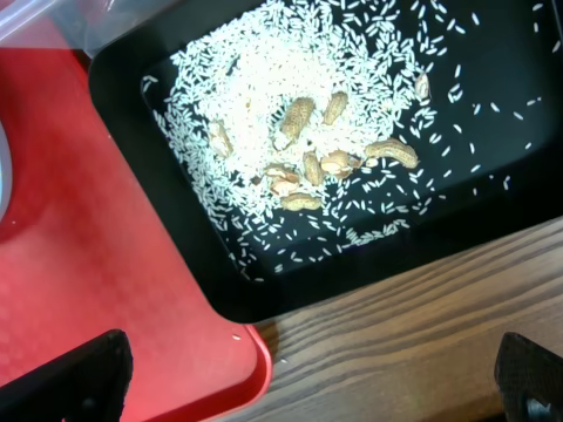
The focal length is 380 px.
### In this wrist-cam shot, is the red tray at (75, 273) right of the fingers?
No.

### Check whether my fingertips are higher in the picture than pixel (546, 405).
Yes.

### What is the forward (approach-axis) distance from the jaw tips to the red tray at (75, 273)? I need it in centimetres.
Around 17.5 centimetres.

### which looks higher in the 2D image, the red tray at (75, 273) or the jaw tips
The red tray at (75, 273).

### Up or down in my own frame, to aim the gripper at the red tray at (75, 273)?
Down.

